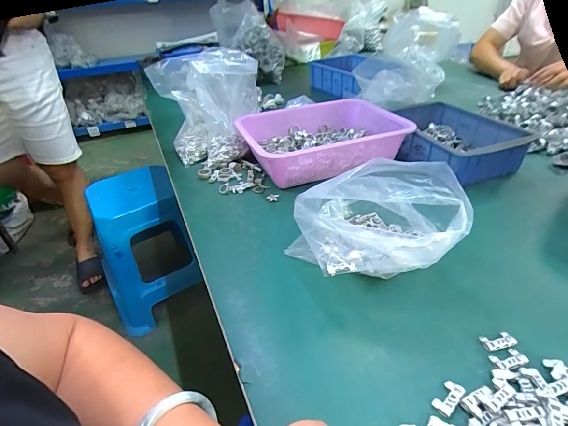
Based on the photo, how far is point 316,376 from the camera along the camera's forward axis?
29.6 cm

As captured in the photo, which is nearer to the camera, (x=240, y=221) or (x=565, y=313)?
(x=565, y=313)

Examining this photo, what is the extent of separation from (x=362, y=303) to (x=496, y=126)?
0.474 meters

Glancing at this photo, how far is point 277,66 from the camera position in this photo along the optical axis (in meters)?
1.231

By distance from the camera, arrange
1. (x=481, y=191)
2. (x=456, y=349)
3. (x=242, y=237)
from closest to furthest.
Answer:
(x=456, y=349)
(x=242, y=237)
(x=481, y=191)

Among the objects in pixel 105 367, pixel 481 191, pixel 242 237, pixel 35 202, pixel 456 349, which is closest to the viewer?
pixel 105 367

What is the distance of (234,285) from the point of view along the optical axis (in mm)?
392

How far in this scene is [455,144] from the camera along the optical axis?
0.650 metres

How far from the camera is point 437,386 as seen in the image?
0.924ft

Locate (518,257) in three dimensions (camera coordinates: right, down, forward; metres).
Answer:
(0.300, 0.057, 0.409)

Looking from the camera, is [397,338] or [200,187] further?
[200,187]

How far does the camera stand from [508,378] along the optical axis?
27.8 centimetres

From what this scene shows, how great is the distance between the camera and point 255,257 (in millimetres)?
430

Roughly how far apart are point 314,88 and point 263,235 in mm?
801

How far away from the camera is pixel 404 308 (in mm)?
353

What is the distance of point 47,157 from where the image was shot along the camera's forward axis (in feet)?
3.592

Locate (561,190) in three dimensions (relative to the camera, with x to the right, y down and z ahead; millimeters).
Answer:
(462, -38, 531)

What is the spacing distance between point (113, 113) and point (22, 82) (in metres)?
1.766

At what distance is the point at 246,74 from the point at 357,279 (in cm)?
43.0

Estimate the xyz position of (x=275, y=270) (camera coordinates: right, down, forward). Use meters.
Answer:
(-0.011, 0.074, 0.409)

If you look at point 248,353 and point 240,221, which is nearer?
point 248,353

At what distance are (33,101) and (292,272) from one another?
3.399 feet

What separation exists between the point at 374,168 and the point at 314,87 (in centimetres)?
82.4
